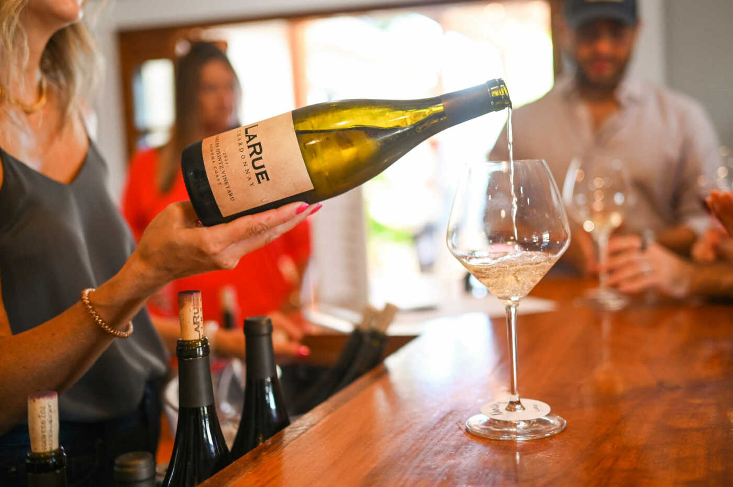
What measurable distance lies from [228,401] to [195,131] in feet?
4.35

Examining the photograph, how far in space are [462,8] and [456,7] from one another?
122 mm

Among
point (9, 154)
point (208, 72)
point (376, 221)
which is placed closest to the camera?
point (9, 154)

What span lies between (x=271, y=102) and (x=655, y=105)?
3.47 m

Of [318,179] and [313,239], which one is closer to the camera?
[318,179]

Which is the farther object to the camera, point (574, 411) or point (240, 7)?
point (240, 7)

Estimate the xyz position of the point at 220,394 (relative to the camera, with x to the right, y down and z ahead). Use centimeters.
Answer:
(-27, 28, 125)

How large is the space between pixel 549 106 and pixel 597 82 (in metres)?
0.19

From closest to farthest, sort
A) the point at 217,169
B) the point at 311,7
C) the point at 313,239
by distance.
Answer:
the point at 217,169 < the point at 313,239 < the point at 311,7

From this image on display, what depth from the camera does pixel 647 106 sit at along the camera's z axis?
2.44 m

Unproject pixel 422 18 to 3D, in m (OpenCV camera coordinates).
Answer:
(0.42, -1.69, 5.11)

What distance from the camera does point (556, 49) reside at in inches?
179

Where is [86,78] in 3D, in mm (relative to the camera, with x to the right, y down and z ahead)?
(-457, -270, 1112)

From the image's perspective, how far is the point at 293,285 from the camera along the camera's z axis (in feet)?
7.43

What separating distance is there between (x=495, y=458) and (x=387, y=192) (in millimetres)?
5848

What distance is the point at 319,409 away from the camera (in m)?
0.78

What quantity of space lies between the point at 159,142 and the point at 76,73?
424cm

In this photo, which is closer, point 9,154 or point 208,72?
point 9,154

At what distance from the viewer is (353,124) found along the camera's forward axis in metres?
0.82

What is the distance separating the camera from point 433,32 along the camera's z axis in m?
5.29

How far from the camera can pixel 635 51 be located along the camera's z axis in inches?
167

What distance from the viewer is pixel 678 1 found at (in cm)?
413

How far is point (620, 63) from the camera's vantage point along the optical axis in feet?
7.63
